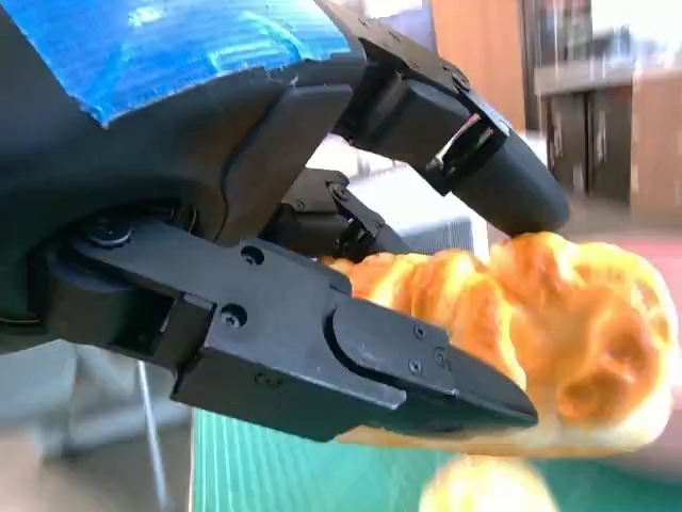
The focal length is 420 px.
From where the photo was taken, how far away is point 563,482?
0.259m

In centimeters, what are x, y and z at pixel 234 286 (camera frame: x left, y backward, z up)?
(1.6, -6.6, -0.4)

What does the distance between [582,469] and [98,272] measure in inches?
12.25

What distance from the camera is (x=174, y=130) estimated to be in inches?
2.22

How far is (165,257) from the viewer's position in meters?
0.061

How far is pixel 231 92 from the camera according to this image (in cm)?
5.7

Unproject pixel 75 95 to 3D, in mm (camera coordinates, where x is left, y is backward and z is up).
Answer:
(32, -50, 20)

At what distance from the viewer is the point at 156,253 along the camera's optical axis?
0.200ft

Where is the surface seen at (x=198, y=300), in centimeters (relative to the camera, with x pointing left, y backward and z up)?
(2.1, -6.1, -0.6)

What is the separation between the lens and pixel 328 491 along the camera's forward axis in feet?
0.953

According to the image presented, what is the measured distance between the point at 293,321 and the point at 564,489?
0.890 ft

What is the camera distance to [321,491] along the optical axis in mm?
292

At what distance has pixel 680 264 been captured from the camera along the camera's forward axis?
337 mm

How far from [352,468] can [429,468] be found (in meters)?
0.056

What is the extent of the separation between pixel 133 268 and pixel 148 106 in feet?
0.071

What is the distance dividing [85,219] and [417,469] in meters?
0.294

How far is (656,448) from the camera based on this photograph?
0.812 feet
